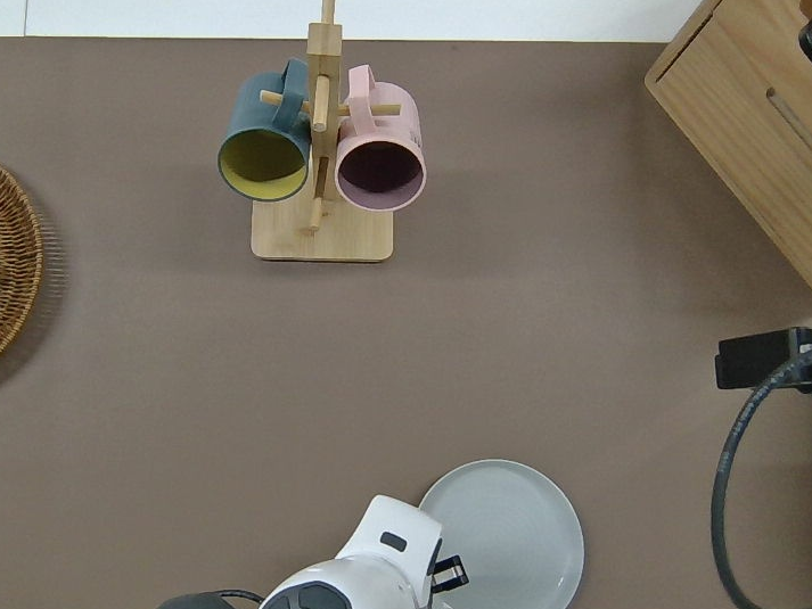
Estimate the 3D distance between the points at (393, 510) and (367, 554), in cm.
4.2
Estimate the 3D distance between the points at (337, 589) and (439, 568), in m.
0.270
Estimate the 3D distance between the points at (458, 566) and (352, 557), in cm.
16.0
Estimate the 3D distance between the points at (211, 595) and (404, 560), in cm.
15.2
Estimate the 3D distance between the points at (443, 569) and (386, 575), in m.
0.160
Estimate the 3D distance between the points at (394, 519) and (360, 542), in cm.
3.3
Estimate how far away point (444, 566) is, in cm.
74.3
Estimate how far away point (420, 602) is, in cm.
61.7
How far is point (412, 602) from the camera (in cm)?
60.4
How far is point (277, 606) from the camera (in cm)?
50.4
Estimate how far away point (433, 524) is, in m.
0.636
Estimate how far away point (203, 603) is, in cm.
58.5
